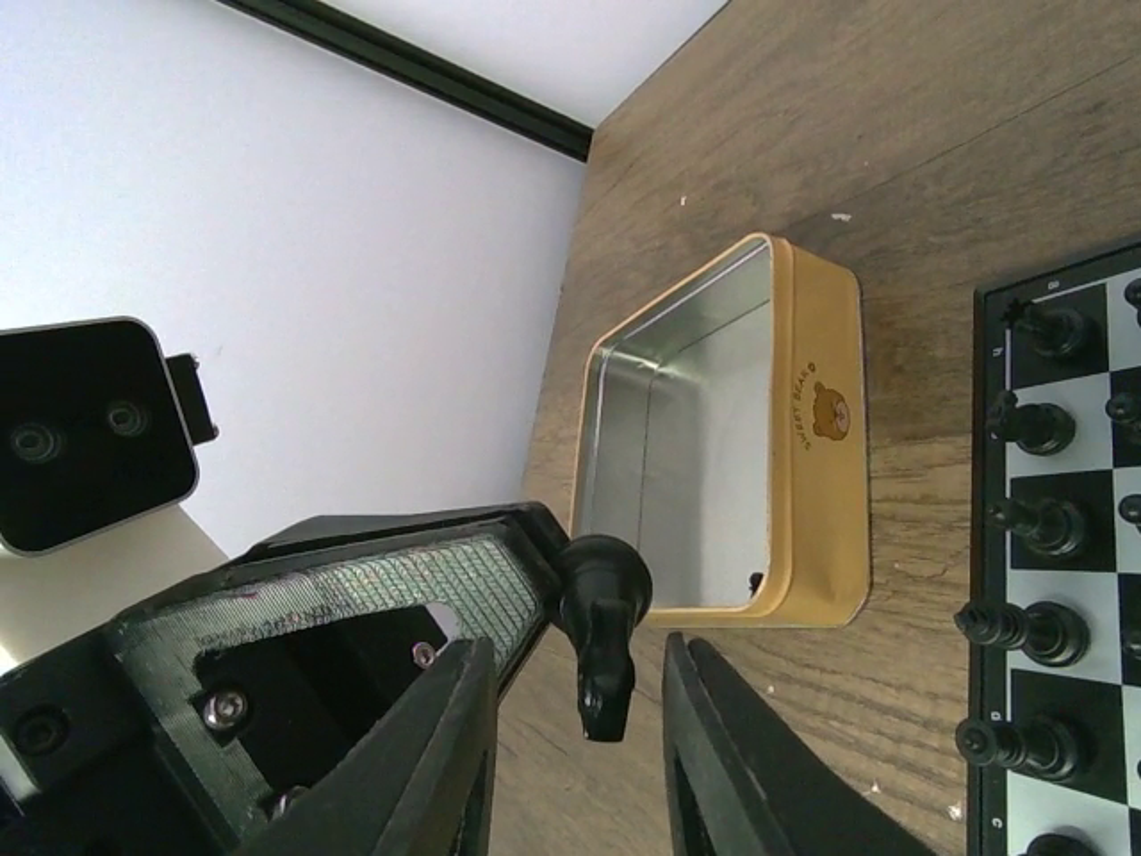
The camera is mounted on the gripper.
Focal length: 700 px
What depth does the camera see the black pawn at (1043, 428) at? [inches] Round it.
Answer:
9
